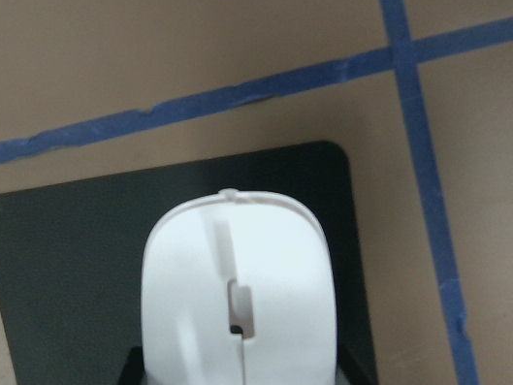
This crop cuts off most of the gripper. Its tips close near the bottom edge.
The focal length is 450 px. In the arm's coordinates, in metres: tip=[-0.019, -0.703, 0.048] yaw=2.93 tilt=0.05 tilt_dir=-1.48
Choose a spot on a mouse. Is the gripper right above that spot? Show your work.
Mouse: at (238, 308)
Going straight down, the gripper lands at: (238, 371)
Offset right in the picture ~ -0.001 m
Offset up in the picture ~ 0.029 m
Picture right, in the arm's axes = (cos(yaw), sin(yaw)) = (cos(2.93), sin(2.93)) = (-0.978, 0.210)
Picture up, in the arm's axes = (-sin(yaw), cos(yaw)) = (-0.210, -0.978)
Move = offset right * picture right + offset up * picture up = -0.001 * (-0.978, 0.210) + 0.029 * (-0.210, -0.978) = (-0.005, -0.029) m
Goal = tip + move = (-0.019, -0.703) + (-0.005, -0.029) = (-0.024, -0.732) m
Distance to move = sqrt((-0.005)**2 + (-0.029)**2) = 0.029 m
Lined up (within 0.02 m)? 0.029 >= 0.02, so no
